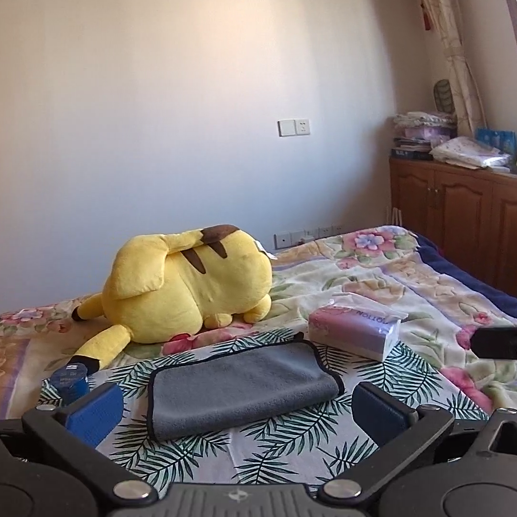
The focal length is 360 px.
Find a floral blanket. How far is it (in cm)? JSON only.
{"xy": [378, 263], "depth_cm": 100.3}
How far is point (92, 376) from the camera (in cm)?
63.5
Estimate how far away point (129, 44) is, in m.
1.31
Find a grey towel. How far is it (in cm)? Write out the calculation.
Location: (245, 386)
Edge pixels: (149, 408), (326, 369)
Size in pixels = sqrt((326 - 149)**2 + (408 - 369)**2) = 181 px
Actual size ~ 28.7 cm
Distance from the camera = focal length * actual size / size in pixels = 360 * 28.7 / 181 = 57.1 cm
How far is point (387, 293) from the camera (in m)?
0.84
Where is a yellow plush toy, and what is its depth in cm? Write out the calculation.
Location: (168, 285)
Edge pixels: (133, 238), (167, 340)
Size in pixels = sqrt((167 - 133)**2 + (340 - 238)**2) = 108 px
Actual size ~ 23.3 cm
Distance from the camera = focal length * actual size / size in pixels = 360 * 23.3 / 108 = 77.7 cm
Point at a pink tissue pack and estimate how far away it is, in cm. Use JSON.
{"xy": [354, 324], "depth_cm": 59.8}
